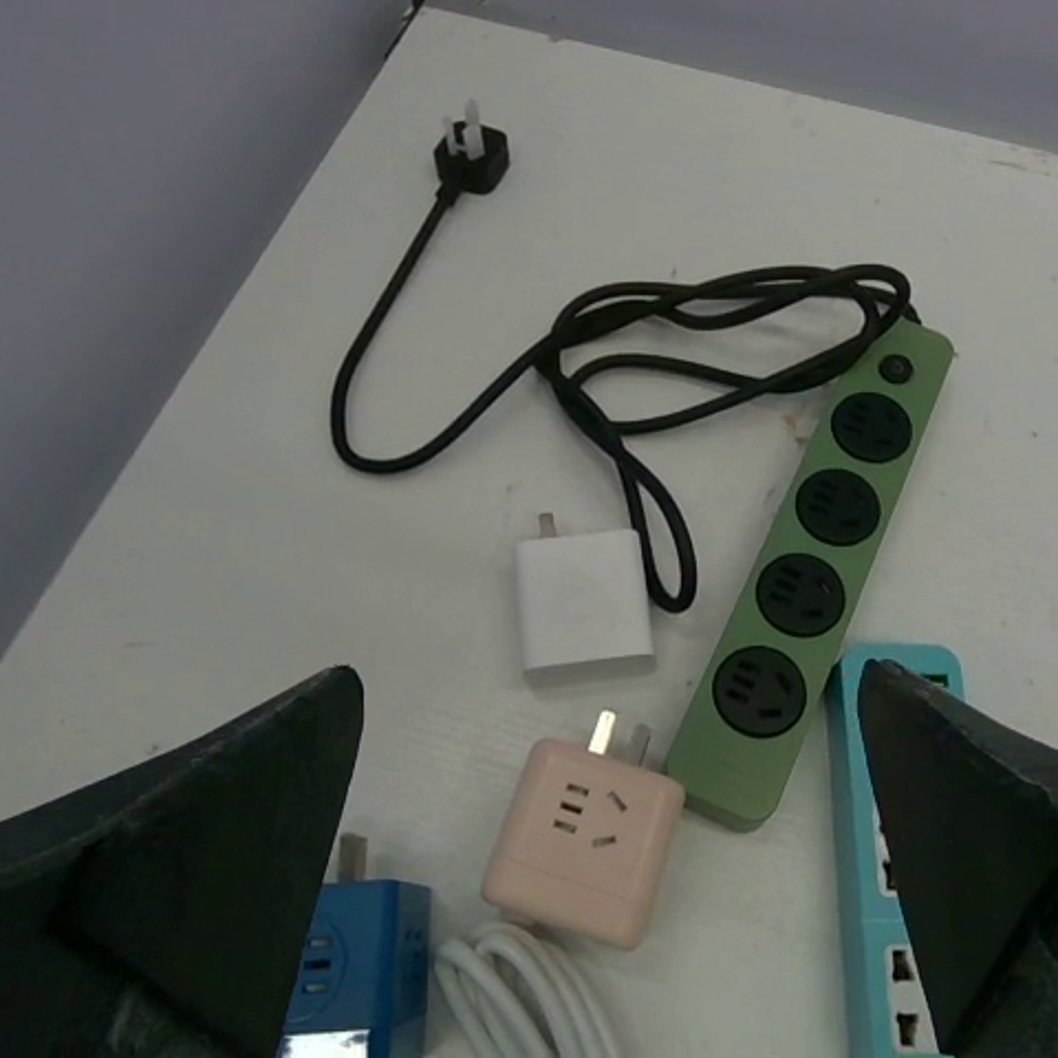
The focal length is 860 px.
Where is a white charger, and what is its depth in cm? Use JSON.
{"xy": [585, 607], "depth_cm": 34.8}
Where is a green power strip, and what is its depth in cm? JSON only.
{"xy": [737, 748], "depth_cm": 32.7}
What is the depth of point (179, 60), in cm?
41.5
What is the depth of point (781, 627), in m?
0.346
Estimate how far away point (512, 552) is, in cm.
38.8
